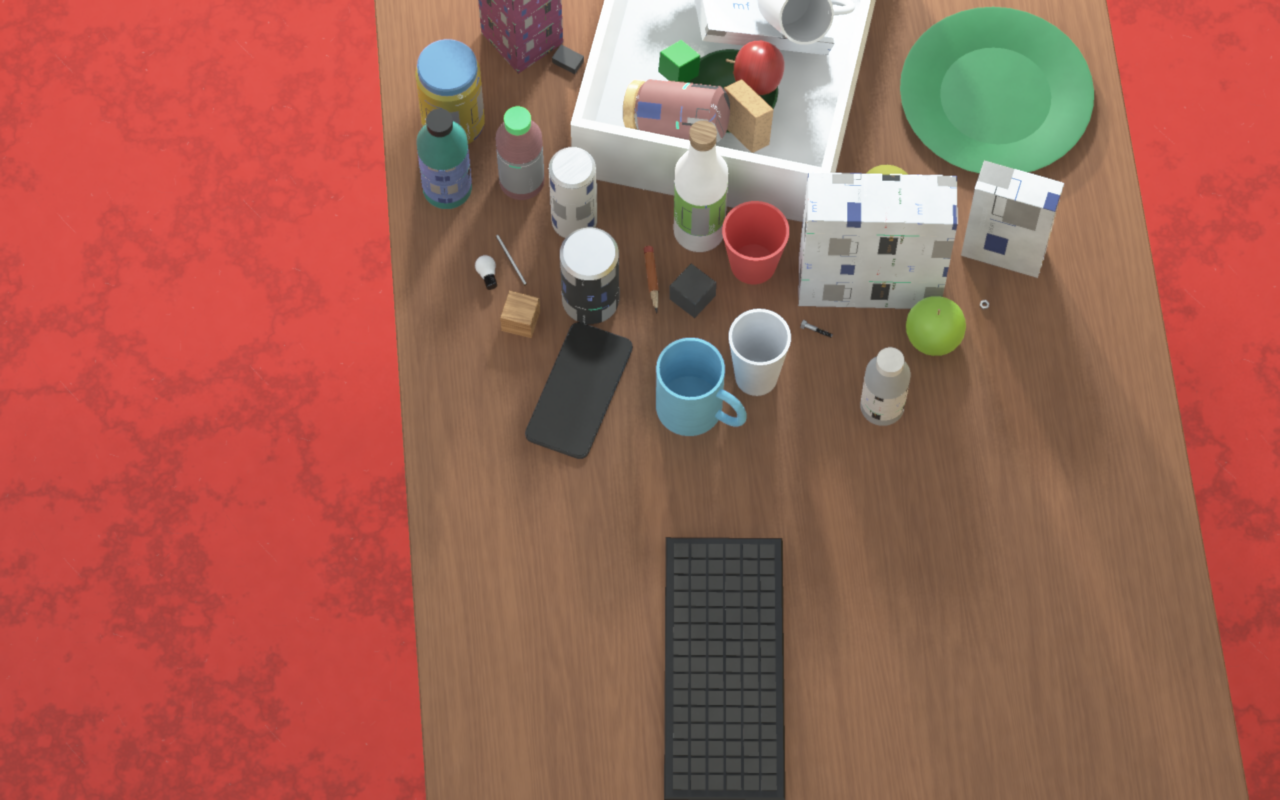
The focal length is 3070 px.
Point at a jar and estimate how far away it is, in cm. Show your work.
Pixel: (674, 107)
Edge pixels: (623, 104), (729, 116)
Size in the image = sqrt((729 - 623)^2 + (116 - 104)^2) = 107 px
Actual size ≈ 12.2 cm
Distance from the camera = focal length * actual size / size in the image = 3070 * 12.2 / 107 = 350.0 cm
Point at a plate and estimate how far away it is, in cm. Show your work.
Pixel: (997, 90)
Edge pixels: (900, 90), (1093, 90)
Size in the image = 1093 - 900 = 193 px
Actual size ≈ 22.9 cm
Distance from the camera = focal length * actual size / size in the image = 3070 * 22.9 / 193 = 364.3 cm
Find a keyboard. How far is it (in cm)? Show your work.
Pixel: (724, 669)
Edge pixels: (665, 668), (783, 668)
Size in the image = 783 - 665 = 118 px
Actual size ≈ 12.8 cm
Distance from the camera = focal length * actual size / size in the image = 3070 * 12.8 / 118 = 333.0 cm
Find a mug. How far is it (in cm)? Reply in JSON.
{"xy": [803, 17], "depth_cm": 361.3}
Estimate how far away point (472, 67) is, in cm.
351.3
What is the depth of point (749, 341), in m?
3.47
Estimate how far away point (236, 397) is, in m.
4.49
